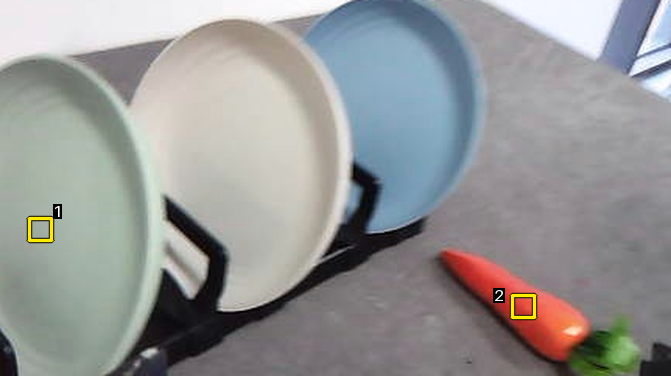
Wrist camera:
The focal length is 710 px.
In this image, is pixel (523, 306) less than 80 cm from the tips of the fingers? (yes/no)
yes

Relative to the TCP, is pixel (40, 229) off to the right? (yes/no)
no

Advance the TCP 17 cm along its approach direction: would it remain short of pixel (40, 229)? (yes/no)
yes

